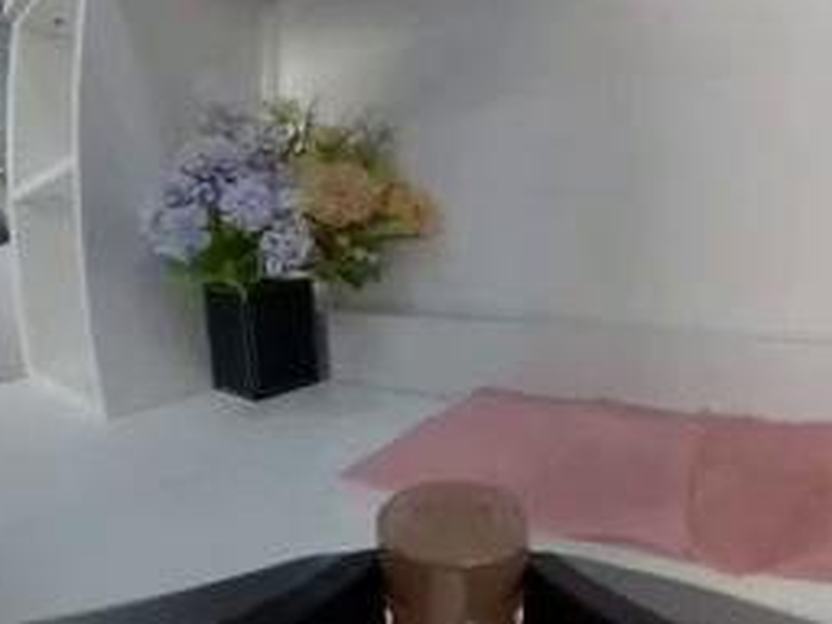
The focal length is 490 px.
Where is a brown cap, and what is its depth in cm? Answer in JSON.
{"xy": [453, 544], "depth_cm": 9.1}
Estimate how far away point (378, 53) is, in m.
0.485
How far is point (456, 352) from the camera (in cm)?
47.2
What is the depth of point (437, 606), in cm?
8.9
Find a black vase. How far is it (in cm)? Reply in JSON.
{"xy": [264, 333], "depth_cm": 47.6}
